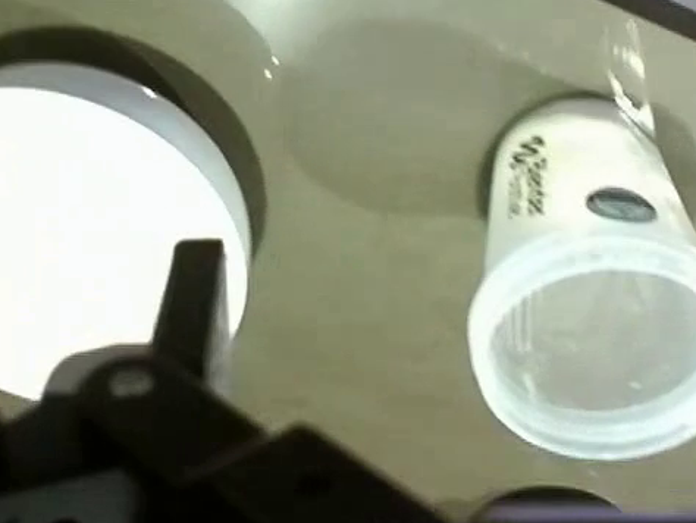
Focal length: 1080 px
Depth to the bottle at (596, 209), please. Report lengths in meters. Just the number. 0.376
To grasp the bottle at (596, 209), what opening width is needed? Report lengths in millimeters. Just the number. 86
